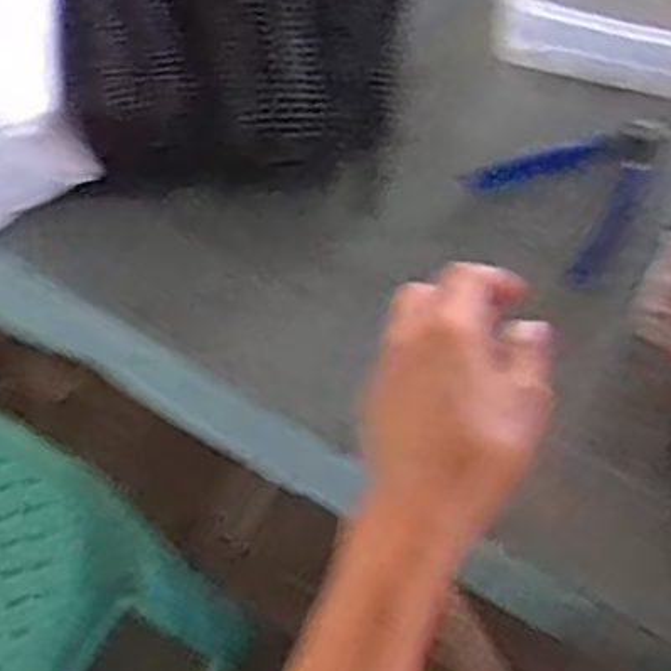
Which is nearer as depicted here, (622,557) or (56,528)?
(622,557)

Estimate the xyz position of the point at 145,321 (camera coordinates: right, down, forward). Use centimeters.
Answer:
(-10.5, -0.8, 58.0)

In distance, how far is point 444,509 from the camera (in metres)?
0.392

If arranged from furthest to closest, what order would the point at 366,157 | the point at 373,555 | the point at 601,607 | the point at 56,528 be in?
the point at 56,528
the point at 366,157
the point at 601,607
the point at 373,555

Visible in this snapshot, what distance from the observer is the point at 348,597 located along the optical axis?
1.232 feet

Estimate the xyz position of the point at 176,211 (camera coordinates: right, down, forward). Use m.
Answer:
(-0.090, -0.070, 0.589)

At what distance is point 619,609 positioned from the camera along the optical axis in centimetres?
53.9

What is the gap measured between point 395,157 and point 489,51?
0.108m

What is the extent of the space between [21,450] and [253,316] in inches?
12.29

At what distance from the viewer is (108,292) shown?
22.67 inches

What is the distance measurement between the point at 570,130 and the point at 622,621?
0.283m

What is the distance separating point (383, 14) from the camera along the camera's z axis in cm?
64.1

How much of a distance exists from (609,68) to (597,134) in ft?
0.132

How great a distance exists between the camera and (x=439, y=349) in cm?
42.2

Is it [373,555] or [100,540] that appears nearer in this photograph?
[373,555]

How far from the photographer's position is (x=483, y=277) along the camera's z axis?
1.512 ft

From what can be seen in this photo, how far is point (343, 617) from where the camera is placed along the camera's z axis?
0.373 m

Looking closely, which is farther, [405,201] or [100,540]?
[100,540]

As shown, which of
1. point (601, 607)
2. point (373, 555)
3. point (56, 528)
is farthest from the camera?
point (56, 528)

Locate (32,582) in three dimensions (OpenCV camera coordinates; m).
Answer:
(-0.220, 0.179, 0.772)

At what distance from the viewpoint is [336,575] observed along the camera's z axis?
14.88 inches

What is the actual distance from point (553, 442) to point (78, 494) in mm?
413

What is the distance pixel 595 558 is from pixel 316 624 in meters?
0.224
